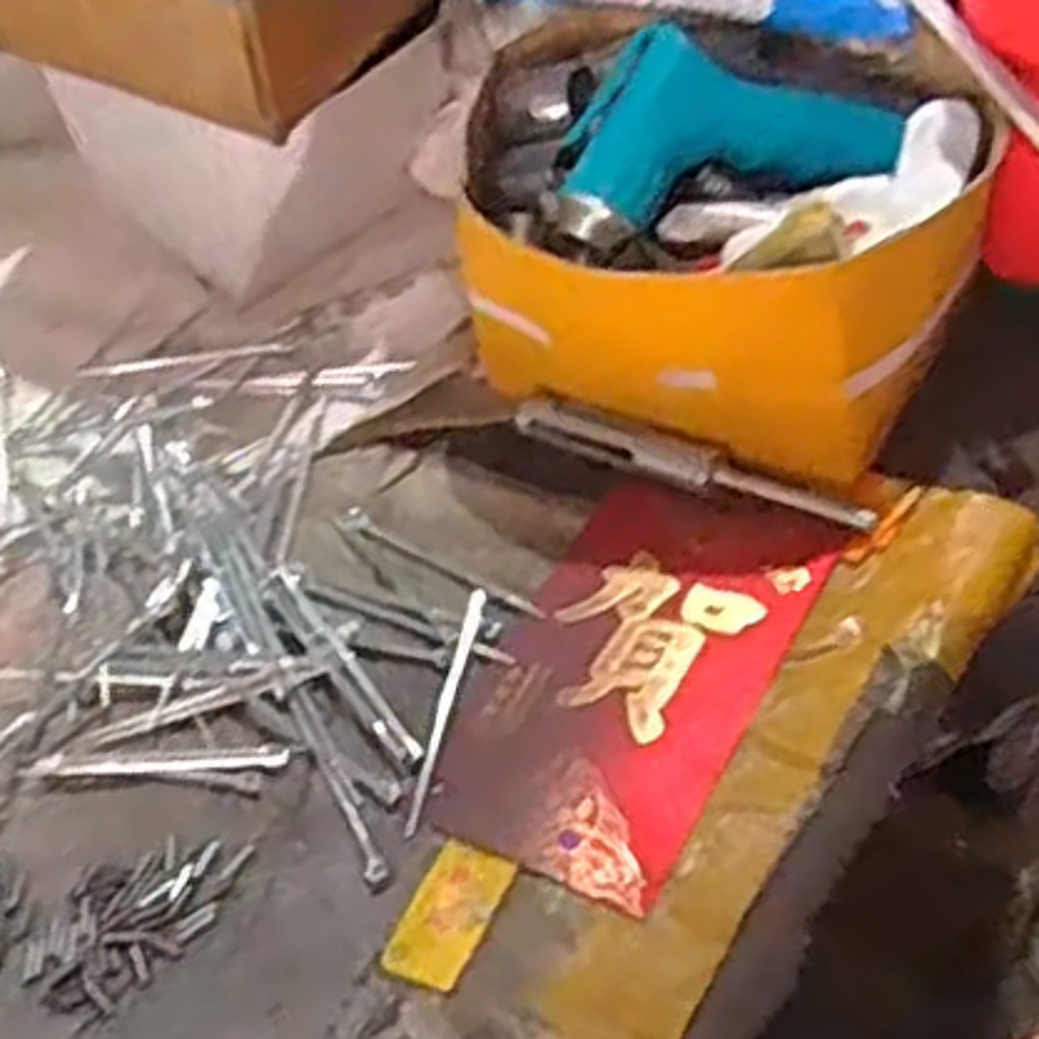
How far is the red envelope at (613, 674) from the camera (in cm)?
48.7
